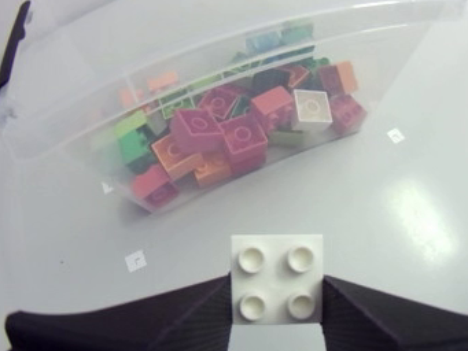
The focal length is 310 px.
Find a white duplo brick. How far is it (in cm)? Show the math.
Pixel: (277, 279)
Endpoints: (277, 235), (277, 324)
Apparent size = 324 − 235 = 89 px
True size ≈ 3.2 cm
Distance = focal length × true size ÷ apparent size = 310 × 3.2 ÷ 89 = 11.1 cm
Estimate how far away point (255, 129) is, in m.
0.21
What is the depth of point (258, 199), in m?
0.28
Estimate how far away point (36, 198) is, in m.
0.27
